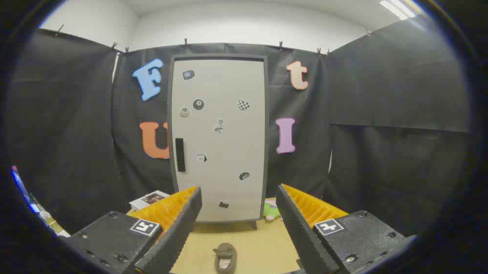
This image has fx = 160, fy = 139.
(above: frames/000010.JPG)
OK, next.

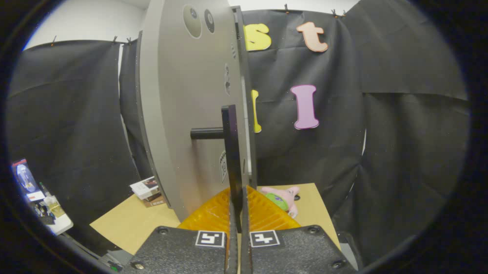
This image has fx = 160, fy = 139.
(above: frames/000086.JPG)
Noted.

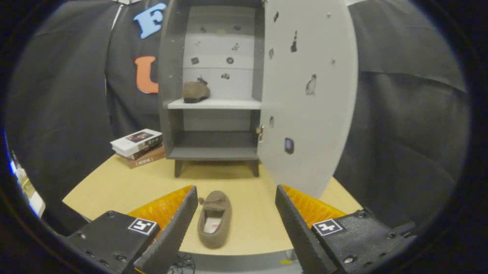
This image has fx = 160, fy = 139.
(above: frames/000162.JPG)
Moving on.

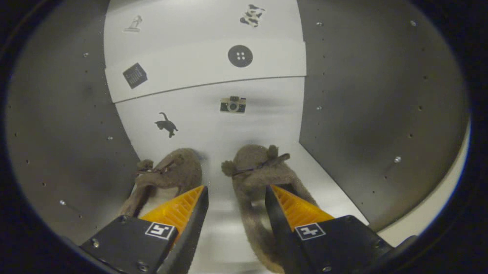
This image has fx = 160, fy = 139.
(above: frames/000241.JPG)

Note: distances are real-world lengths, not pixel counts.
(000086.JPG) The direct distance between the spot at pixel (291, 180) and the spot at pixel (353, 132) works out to 19 inches.
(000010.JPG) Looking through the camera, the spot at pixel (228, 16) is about 41 inches away.
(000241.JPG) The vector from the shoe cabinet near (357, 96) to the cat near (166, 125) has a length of 12 inches.
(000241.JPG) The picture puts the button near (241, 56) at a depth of 8 inches.
